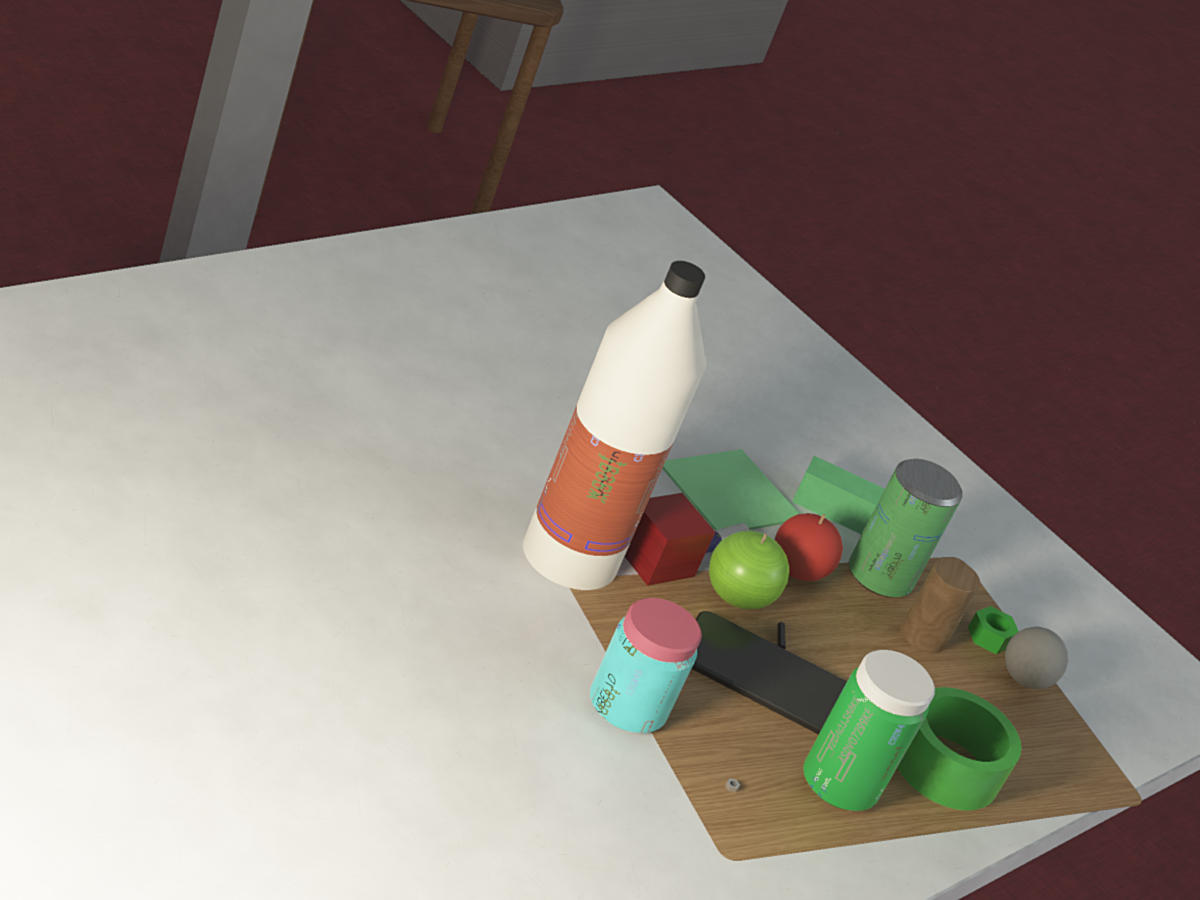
(1) How far away from the viewer does the jar located at 869,730 sit? Measure in centimetres. A rough figure will do. Just the number.
Solution: 170
(2) What is the depth value of the cube located at 669,540? Measure in centimetres. A rough figure will do. Just the number.
Solution: 188
(3) What's the camera's distance to the bottle located at 620,435? Measure in centimetres. A rough figure will do. Just the number.
Solution: 178
(4) From where this photo was taken, how far away is the surface at 212,267? Measure in centimetres. A rough figure will do. Just the number.
Solution: 208
(5) Judge whether the surface at 829,518 lies more than 90 cm away from the camera. True or false?
Solution: True.
(6) How far is the ball located at 1036,657 from me, looking through this camera? Measure in centimetres. A rough figure will do. Just the number.
Solution: 194
(7) What depth would a depth sensor at the camera report for the surface at 838,742? Measure in centimetres. A rough figure will do. Just the number.
Solution: 173
(8) Hey, which is nearer the camera, the surface at 881,420 or the surface at 989,887?
Solution: surface at 881,420
